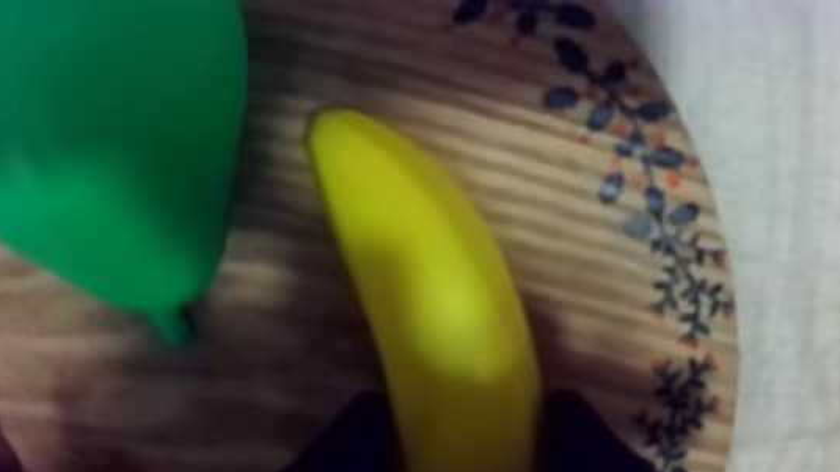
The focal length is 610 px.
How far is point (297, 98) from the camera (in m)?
0.12
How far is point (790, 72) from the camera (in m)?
0.14
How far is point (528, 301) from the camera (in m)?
0.13
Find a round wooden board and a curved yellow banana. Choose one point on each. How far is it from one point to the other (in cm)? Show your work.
Round wooden board: pixel (149, 428), depth ≈ 12.9 cm
Curved yellow banana: pixel (424, 261), depth ≈ 11.1 cm
Offset across the image ≈ 8.0 cm
Depth offset = 12.9 - 11.1 = 1.8 cm
Total distance = √(offset across the image² + depth offset²) = √(8.0² + 1.8²) = 8.2 cm
